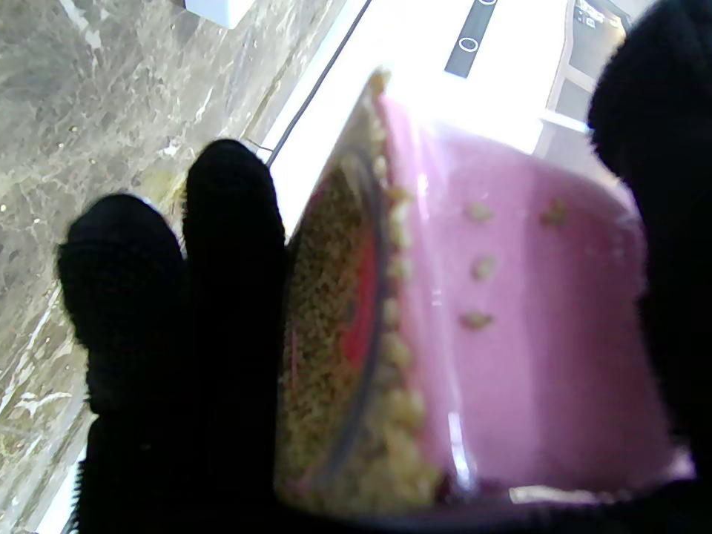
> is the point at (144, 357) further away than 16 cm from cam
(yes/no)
no
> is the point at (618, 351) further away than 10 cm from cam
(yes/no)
no
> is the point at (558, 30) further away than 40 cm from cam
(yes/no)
yes
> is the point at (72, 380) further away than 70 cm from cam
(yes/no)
no
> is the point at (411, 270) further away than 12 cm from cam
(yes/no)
no
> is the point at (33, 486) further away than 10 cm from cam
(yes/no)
yes
